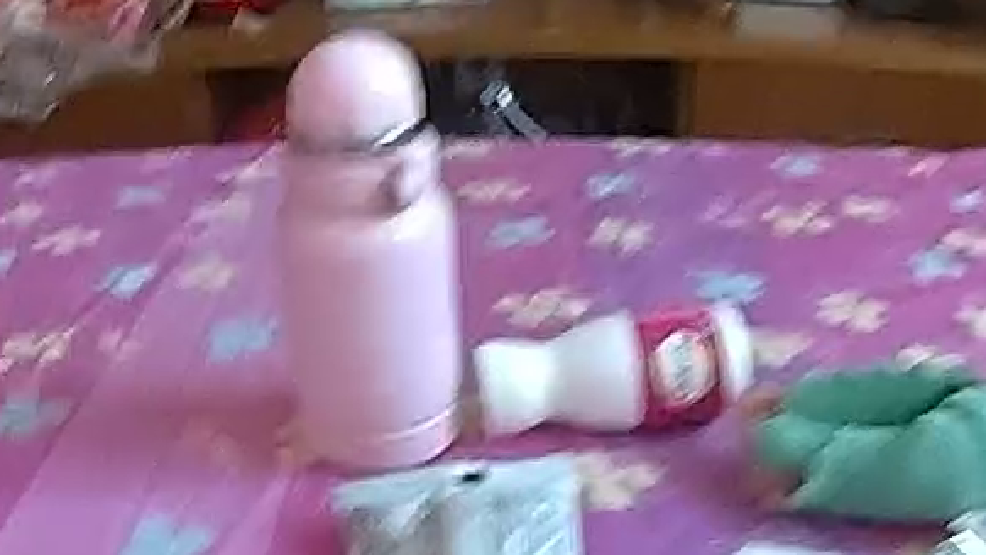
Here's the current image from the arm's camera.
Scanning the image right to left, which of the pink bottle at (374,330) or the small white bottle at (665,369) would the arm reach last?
The pink bottle.
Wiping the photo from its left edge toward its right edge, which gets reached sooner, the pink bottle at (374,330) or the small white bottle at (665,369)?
The pink bottle.
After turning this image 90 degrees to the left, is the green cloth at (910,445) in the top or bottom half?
Top.
